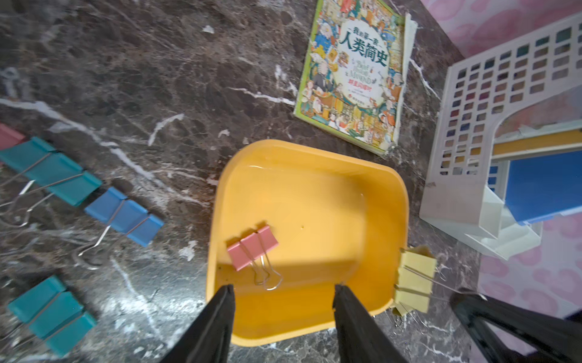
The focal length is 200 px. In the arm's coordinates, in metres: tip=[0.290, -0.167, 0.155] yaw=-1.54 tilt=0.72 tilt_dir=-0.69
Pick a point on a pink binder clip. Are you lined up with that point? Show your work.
Pink binder clip: pixel (251, 248)
Where the gripper would land if it went straight down: (219, 239)
Gap right in the image ≈ 0.031 m
Gap up in the image ≈ -0.010 m
Image right, in the arm's axes = (cos(yaw), sin(yaw)) = (cos(-1.54), sin(-1.54)) = (0.031, -1.000)
Image up, in the arm's axes = (-sin(yaw), cos(yaw)) = (1.000, 0.031)
Move = gap right × image right + gap up × image up = 0.031 × (0.031, -1.000) + (-0.010) × (1.000, 0.031) = (-0.009, -0.031) m
New position = tip + move = (0.290, -0.167) + (-0.009, -0.031) = (0.281, -0.198) m
Distance to move = √((-0.009)² + (-0.031)²) = 0.032 m
Lined up (within 0.02 m)? 0.032 ≥ 0.02, so no
